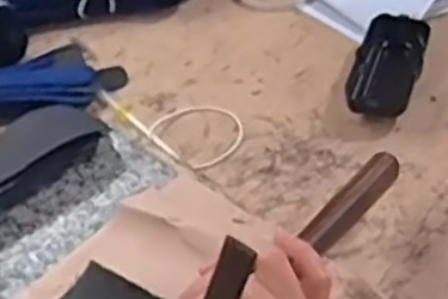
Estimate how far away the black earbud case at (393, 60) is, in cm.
67.5
